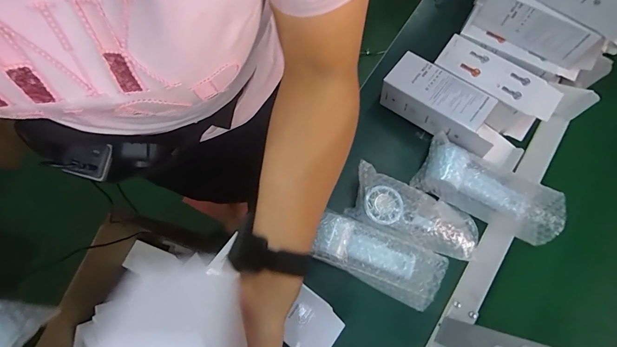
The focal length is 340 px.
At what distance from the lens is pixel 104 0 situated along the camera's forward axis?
0.550 feet

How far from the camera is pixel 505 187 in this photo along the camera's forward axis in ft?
1.623

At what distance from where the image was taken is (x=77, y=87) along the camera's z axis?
198mm

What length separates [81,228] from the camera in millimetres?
1405

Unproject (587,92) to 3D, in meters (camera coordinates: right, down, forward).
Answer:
(0.437, -0.128, 0.526)

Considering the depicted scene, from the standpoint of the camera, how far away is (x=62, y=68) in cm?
18.8

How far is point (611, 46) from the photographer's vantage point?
1.795ft

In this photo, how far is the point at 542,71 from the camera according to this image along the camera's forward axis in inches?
21.16

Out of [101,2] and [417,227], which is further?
[417,227]

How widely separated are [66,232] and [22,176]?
0.289 meters

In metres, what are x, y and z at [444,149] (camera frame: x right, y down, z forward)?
(0.209, -0.037, 0.514)

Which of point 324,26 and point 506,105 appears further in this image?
point 506,105

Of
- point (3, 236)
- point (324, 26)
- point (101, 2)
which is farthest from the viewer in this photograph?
point (3, 236)

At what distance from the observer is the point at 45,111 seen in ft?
0.684

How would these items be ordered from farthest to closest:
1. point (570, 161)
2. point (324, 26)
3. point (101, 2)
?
1. point (570, 161)
2. point (324, 26)
3. point (101, 2)

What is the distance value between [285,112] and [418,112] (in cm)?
30.0

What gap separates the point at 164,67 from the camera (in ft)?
0.631

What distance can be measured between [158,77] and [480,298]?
0.519m

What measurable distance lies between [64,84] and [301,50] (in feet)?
0.584

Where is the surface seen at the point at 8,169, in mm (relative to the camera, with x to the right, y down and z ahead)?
(-1213, -16, 1357)

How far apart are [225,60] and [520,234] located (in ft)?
1.618

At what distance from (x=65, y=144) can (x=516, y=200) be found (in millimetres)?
585
